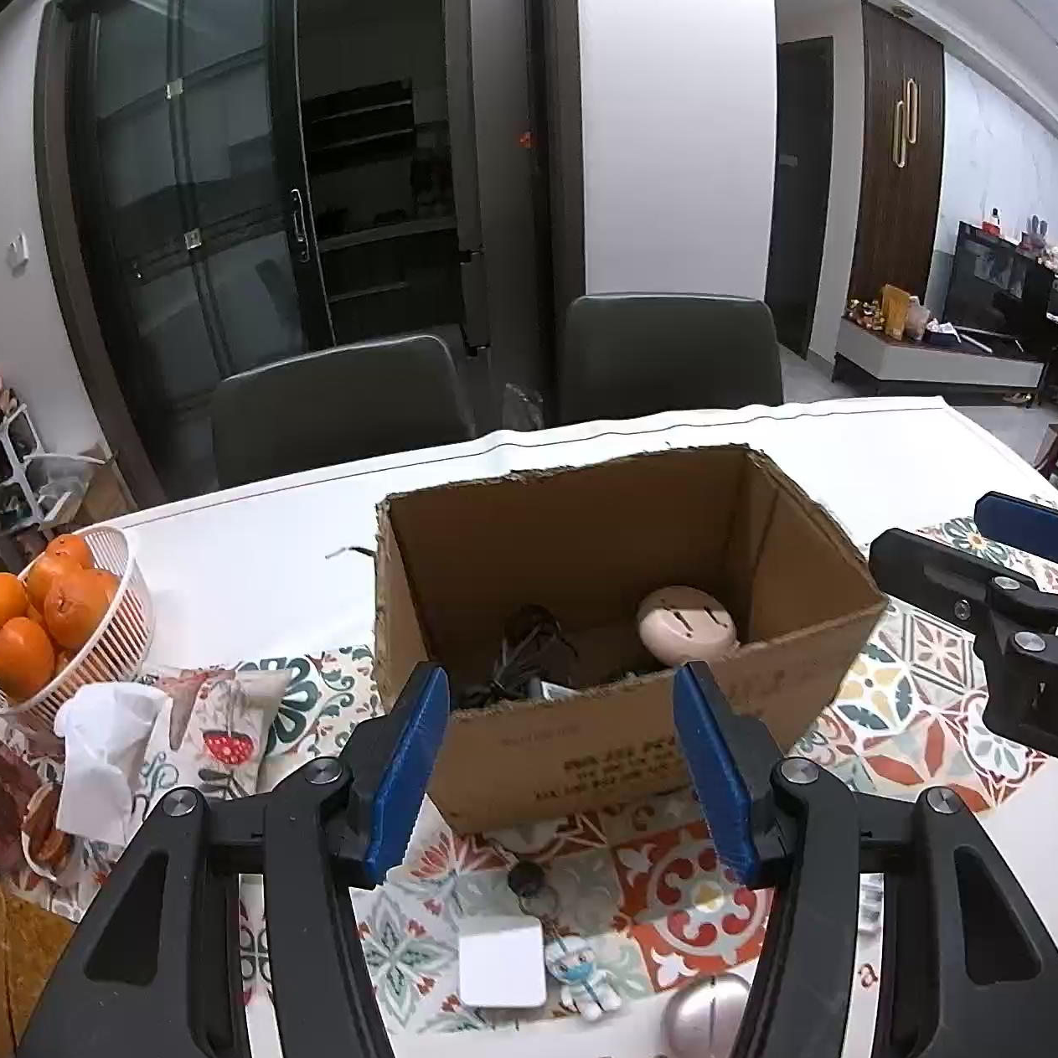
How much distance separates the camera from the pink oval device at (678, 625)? 32.4 centimeters
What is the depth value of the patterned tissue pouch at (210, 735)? 25.8 centimeters
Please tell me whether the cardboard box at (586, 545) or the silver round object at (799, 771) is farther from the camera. the cardboard box
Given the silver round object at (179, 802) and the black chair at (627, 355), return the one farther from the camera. the black chair
